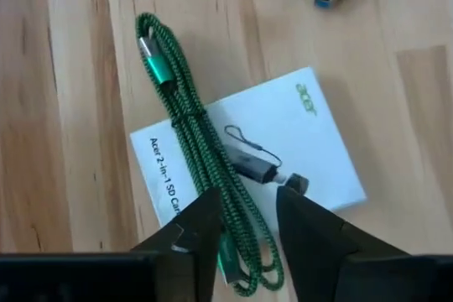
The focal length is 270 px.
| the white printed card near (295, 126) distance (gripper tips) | 6.5 cm. |
